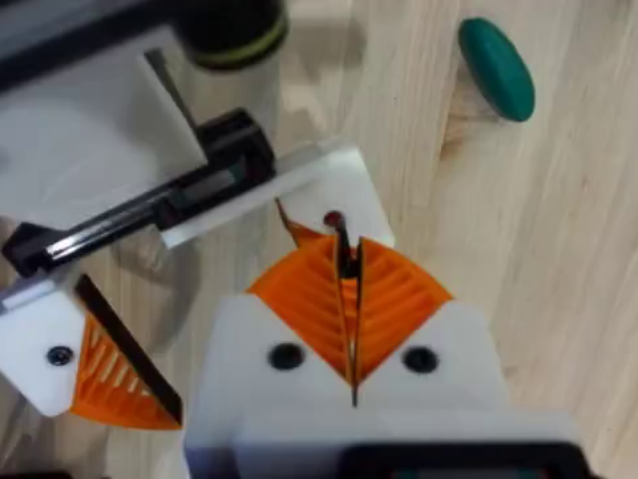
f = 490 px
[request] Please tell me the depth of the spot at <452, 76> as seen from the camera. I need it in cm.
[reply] 37.8
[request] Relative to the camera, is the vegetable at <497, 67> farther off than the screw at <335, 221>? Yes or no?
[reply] yes
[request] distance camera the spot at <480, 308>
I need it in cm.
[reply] 46.5
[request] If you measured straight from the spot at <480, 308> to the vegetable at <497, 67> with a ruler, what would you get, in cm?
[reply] 22.5
